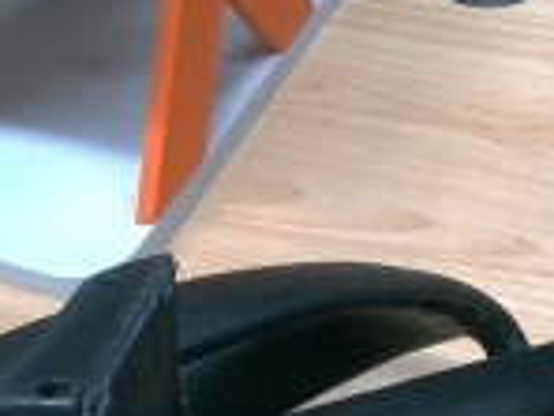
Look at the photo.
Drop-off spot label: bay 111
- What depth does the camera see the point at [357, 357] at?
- The point at [357, 357] sits about 6.3 inches away.
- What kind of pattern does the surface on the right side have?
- A light wood grain
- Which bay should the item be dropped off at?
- Bay 111
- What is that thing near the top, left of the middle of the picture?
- It is an orange object with two flat, straight bars that angle apart.
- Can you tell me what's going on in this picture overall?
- An orange object with straight, flat bars rests on a pale panel with a grey border, which lies on a light wood-look surface. Black, curved parts, probably of the gripper, fill the bottom of the view. A small piece of something dark is also visible at the top right.
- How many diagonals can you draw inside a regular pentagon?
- A regular pentagon has five diagonals.
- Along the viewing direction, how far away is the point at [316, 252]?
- Somewhere near 10.9 inches.
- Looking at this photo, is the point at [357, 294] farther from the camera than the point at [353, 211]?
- No.
